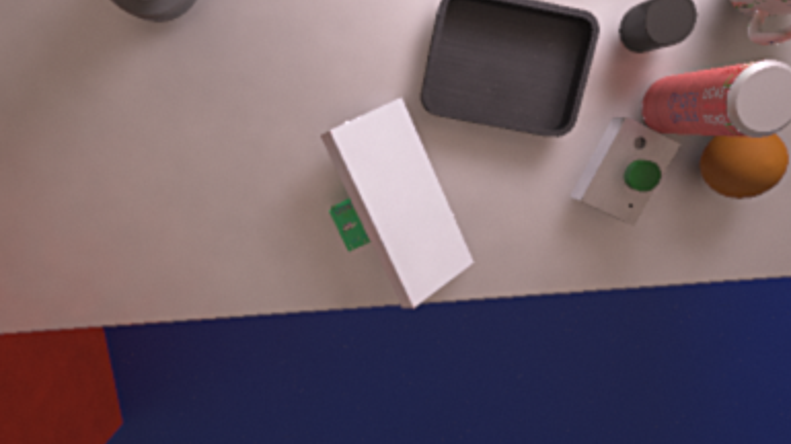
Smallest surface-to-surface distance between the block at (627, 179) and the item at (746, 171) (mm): 24
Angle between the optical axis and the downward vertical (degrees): 11
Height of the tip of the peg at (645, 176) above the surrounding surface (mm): 11
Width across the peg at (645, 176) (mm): 29
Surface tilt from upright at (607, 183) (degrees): 90
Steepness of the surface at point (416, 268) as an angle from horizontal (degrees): 36
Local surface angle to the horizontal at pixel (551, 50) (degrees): 0
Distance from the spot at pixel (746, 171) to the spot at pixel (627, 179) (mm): 94
